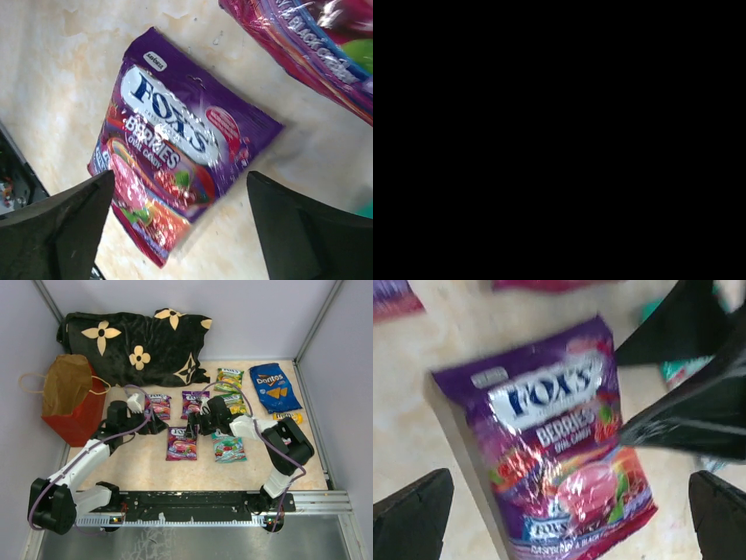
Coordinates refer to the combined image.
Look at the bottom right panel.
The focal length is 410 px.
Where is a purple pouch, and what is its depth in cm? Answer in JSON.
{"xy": [542, 449], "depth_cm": 27.0}
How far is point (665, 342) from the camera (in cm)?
31.4
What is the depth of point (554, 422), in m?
0.278
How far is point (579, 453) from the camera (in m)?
0.286
